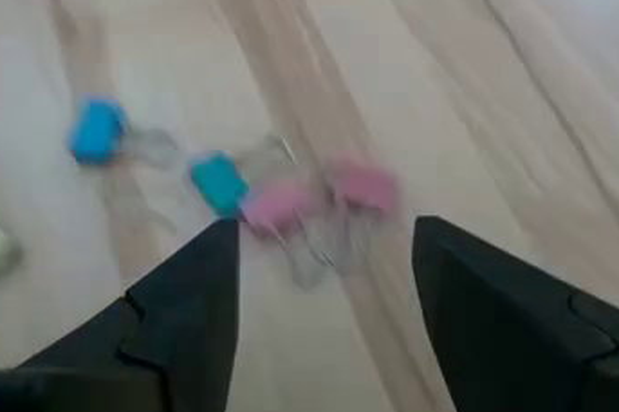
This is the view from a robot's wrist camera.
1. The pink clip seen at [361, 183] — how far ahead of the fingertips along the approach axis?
4 centimeters
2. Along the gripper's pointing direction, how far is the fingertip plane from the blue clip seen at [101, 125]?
5 centimeters
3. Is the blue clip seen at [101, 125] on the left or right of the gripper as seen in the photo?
left
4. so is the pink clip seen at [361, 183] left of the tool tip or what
no
